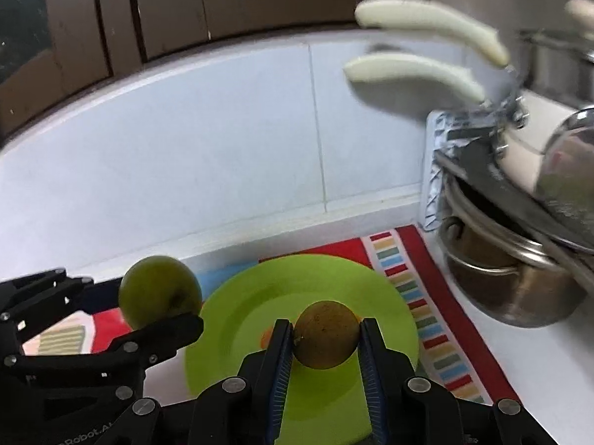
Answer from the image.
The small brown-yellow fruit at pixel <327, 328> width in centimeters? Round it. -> Roughly 2 centimetres.
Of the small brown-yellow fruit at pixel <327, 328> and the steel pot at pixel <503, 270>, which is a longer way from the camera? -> I'd go with the steel pot.
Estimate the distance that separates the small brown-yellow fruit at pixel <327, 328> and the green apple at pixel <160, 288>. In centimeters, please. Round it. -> Looks like 10 centimetres.
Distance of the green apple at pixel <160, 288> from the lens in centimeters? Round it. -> Approximately 14 centimetres.
